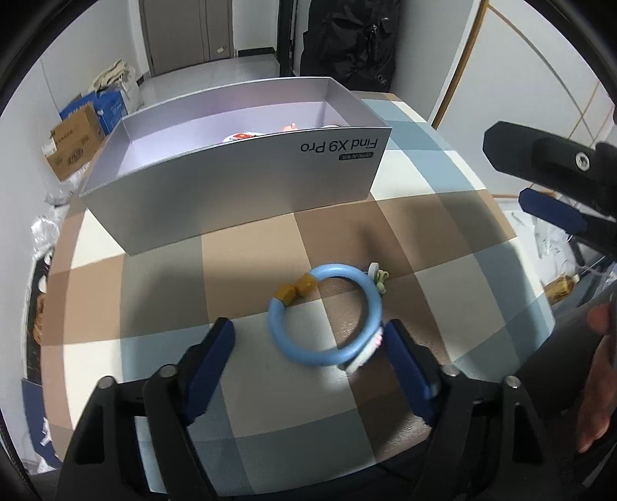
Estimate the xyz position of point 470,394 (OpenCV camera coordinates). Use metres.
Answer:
(0.052, 0.042, 0.054)

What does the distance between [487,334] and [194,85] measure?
1.876m

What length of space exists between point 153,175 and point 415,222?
0.550ft

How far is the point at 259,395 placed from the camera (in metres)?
0.101

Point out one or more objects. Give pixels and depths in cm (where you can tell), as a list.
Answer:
- open grey phone box [239,185]: 11.9 cm
- checked tablecloth [161,301]: 11.9 cm
- light blue ring bracelet [282,332]
- small flower charm [378,276]: 12.8 cm

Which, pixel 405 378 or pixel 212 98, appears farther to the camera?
pixel 212 98

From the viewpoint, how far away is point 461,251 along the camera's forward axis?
151 millimetres

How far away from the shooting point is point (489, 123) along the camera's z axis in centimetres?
35.5

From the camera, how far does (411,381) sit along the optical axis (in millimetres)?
74

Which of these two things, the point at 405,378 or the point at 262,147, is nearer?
the point at 405,378

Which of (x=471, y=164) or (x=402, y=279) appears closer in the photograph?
(x=402, y=279)

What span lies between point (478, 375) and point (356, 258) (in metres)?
0.111

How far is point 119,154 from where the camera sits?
12.0 cm

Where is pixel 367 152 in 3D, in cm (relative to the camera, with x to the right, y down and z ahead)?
(3.5, -6.5, 12.5)

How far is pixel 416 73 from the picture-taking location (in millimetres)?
317

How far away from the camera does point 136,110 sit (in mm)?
928

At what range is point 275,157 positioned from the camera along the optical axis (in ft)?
0.365

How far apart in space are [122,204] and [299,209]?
0.361 feet
